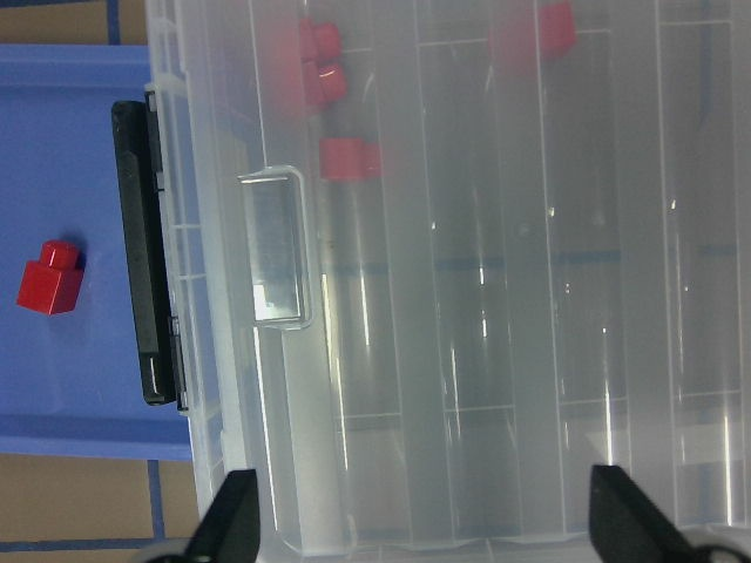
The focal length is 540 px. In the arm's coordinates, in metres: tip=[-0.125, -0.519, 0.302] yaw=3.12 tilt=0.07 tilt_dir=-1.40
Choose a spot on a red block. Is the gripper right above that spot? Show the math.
Red block: pixel (51, 284)
Where the gripper would land: (401, 333)
Gap right in the image ≈ -0.285 m
Gap up in the image ≈ 0.049 m
Image right, in the arm's axes = (cos(yaw), sin(yaw)) = (cos(3.12), sin(3.12)) = (-1.000, 0.022)
Image up, in the arm's axes = (-sin(yaw), cos(yaw)) = (-0.022, -1.000)
Move = gap right × image right + gap up × image up = -0.285 × (-1.000, 0.022) + 0.049 × (-0.022, -1.000) = (0.284, -0.055) m
New position = tip + move = (-0.125, -0.519) + (0.284, -0.055) = (0.159, -0.574) m
Length of the move = √(0.284² + (-0.055)²) = 0.289 m
Lined up (within 0.02 m)? 0.289 ≥ 0.02, so no
